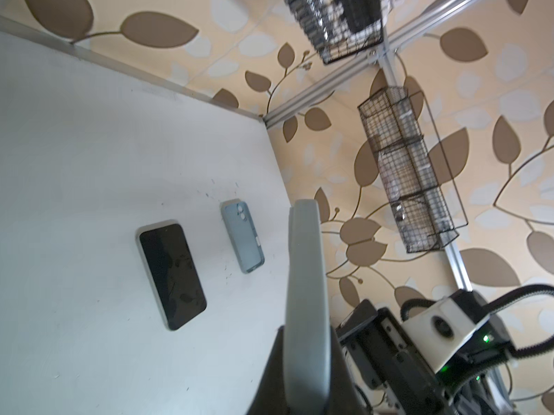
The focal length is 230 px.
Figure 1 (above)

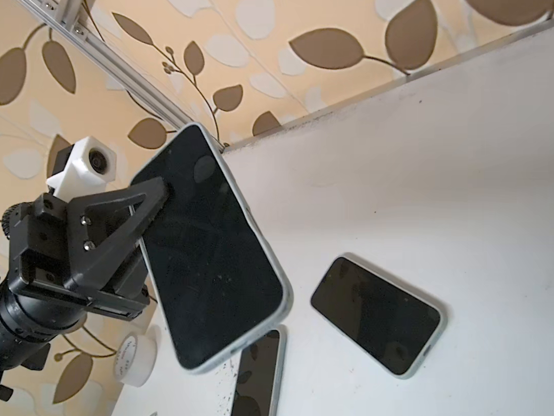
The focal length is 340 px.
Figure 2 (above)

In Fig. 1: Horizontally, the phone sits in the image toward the left.
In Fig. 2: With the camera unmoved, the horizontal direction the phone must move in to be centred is left.
